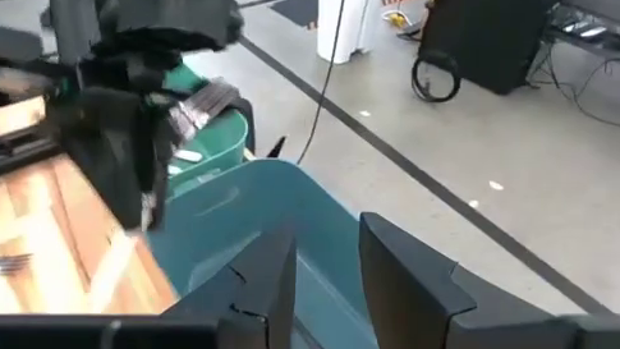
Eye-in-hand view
- Which sits closer to the camera, the surface at (203, 7) or the surface at (394, 184), in this frame?
= surface at (203, 7)
- Measure the straight-line distance from the surface at (364, 246) to the surface at (203, 7). Report lengths in centimetres. Just the number.
= 18.4
- So how far away from us is the surface at (175, 281) in this picture, in centimetres? Just the number.
= 45.1
- Which lies at the greater depth: the surface at (134, 138) or the surface at (364, 246)?
= surface at (134, 138)
- Measure how far the surface at (394, 184) and the surface at (134, 92) are from each other. Report lengths in centimetres. Just the number.
= 162.5
